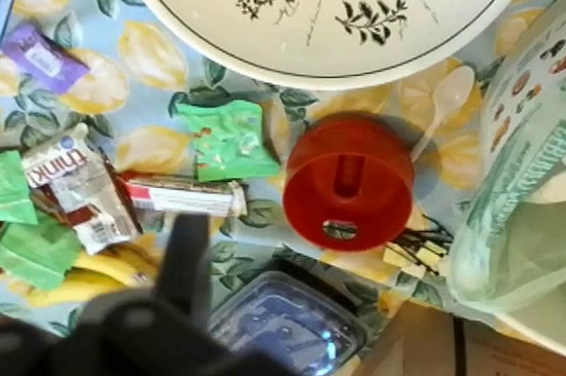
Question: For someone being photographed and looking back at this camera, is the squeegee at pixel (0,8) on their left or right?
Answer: right

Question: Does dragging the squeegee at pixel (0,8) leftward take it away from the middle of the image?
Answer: yes

